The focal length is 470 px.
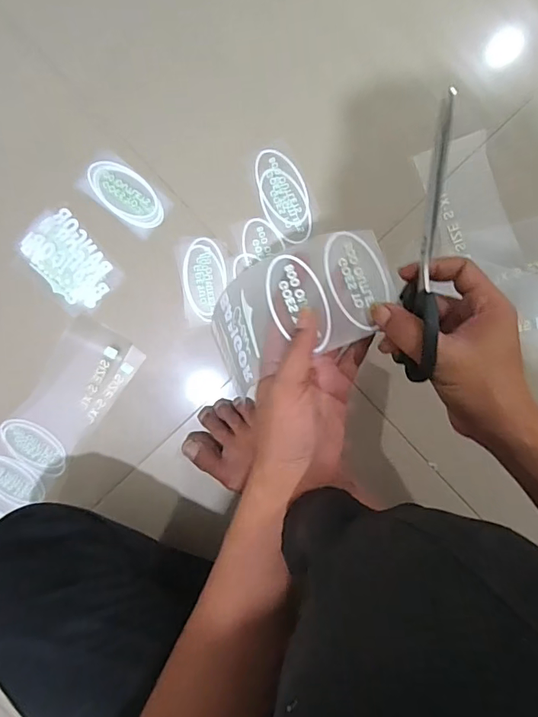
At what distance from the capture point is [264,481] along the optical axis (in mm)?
362

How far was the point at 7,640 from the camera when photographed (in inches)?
16.11

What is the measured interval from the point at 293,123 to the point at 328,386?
27.9 cm

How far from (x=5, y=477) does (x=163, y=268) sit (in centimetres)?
31.0

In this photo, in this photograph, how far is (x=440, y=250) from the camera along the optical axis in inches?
19.90

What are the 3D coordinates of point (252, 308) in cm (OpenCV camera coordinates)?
(-1.4, -4.2, 39.4)

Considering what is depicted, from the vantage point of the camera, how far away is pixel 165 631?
402 millimetres

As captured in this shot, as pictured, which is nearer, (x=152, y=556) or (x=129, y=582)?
(x=129, y=582)

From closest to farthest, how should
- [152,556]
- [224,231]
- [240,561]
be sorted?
[240,561]
[152,556]
[224,231]

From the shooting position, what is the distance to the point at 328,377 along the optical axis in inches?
15.95

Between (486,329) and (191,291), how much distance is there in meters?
0.296

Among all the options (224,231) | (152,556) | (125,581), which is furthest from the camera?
(224,231)

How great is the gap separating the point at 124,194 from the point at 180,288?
0.379 ft

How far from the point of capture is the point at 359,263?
1.271 ft

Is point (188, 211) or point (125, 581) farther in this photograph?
point (188, 211)

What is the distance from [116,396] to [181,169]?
26.2cm

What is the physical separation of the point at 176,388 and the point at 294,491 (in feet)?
0.705

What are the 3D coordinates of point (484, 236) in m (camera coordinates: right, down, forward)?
(0.224, -0.128, 0.502)

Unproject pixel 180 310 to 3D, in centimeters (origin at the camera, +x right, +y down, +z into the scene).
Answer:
(-9.8, -5.3, 51.8)

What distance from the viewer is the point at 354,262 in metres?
0.387

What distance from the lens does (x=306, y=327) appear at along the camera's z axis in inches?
14.20

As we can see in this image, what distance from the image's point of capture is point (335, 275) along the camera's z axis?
386 mm

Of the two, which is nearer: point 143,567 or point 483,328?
point 483,328
